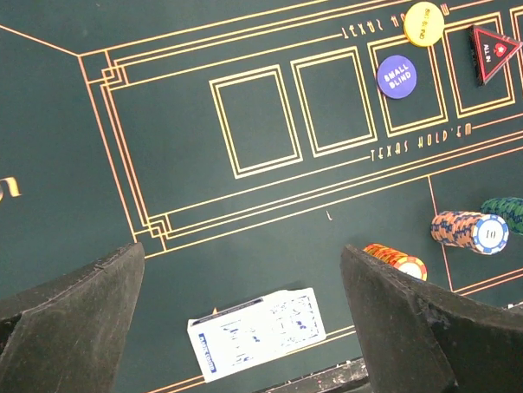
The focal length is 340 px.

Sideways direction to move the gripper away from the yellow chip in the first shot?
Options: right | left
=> left
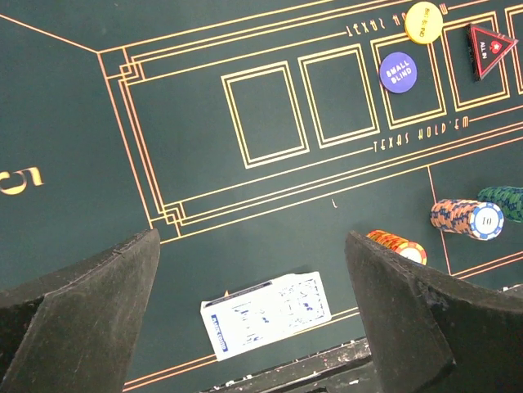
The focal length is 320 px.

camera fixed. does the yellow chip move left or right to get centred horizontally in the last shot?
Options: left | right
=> left
